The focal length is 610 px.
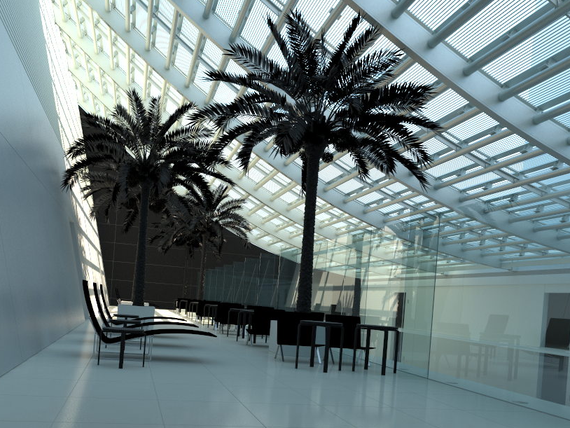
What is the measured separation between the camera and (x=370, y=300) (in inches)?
475

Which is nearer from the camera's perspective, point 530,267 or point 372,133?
point 530,267

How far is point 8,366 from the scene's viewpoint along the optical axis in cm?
689

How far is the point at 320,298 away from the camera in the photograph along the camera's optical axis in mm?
14993

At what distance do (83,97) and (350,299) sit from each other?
3283cm

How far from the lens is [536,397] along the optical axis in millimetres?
6853

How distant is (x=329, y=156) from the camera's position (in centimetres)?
1349

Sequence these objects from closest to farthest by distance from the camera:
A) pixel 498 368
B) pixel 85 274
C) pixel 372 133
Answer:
pixel 498 368, pixel 372 133, pixel 85 274

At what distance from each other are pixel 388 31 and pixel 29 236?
8.06m

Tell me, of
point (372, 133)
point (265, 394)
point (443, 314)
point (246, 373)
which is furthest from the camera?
point (372, 133)

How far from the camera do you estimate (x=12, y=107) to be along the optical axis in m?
10.9

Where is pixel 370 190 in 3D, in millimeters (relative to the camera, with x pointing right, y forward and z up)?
(3125, 22615, 810)

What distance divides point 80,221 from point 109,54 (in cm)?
923

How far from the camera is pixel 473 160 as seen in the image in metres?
16.8

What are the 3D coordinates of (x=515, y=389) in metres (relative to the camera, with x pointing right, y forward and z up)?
(2.82, 7.25, -2.13)

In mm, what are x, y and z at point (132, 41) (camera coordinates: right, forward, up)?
(-5695, 24082, 6347)

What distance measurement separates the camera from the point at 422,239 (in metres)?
9.64

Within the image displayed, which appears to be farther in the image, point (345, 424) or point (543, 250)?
point (543, 250)

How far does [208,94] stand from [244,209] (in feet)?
45.7

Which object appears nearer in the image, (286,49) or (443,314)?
(443,314)

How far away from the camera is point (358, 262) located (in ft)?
40.5

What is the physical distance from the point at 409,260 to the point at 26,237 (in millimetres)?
6131

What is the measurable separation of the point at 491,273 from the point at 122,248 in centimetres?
3578
